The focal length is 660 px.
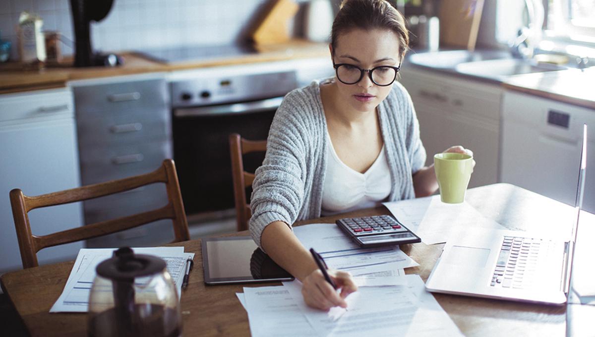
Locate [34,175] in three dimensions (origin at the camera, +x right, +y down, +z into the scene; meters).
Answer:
(-1.15, 0.03, 2.90)

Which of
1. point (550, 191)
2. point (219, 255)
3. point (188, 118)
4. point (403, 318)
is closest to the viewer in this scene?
point (403, 318)

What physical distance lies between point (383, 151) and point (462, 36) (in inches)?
83.2

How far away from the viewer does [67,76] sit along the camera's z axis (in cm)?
289

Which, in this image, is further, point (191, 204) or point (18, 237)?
point (191, 204)

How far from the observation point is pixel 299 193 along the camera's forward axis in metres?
1.50

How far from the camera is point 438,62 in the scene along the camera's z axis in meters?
3.49

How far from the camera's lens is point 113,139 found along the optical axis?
3.06 m

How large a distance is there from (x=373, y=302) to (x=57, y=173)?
214 cm

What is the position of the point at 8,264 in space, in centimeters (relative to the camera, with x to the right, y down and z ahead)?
(-128, 43, 293)

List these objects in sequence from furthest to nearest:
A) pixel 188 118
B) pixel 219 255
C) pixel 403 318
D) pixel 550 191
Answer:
pixel 188 118, pixel 550 191, pixel 219 255, pixel 403 318

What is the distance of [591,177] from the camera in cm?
247

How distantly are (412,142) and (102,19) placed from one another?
6.12 feet

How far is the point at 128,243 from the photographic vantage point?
10.6 feet

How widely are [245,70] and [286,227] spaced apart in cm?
201

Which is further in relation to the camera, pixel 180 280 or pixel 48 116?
pixel 48 116

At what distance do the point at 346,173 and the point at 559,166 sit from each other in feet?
4.04

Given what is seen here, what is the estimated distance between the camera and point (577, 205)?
3.95 feet

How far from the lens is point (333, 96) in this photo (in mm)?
1788

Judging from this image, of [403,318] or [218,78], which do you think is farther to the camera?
[218,78]

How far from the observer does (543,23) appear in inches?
134

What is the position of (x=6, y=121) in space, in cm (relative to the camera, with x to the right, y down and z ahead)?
(-123, -20, 280)

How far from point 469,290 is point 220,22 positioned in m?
2.93
